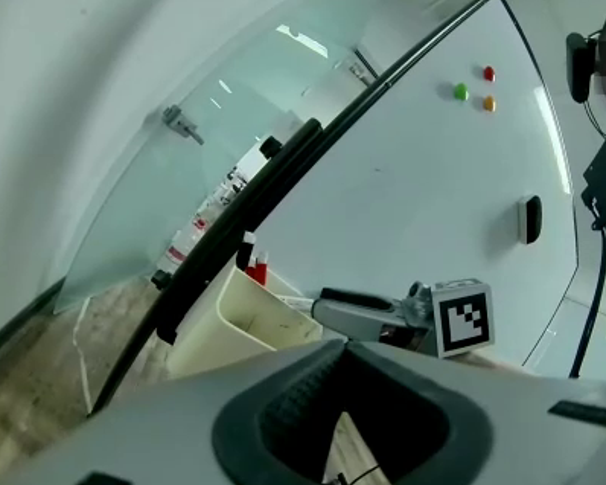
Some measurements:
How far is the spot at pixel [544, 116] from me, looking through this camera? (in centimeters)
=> 32.0 centimeters.
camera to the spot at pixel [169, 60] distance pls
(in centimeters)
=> 52.0 centimeters.
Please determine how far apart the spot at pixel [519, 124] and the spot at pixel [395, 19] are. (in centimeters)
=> 187.8 centimeters.
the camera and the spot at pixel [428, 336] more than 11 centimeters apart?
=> Yes.
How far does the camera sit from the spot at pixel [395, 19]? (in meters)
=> 1.289 meters.
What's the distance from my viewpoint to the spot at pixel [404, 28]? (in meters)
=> 1.359 meters.
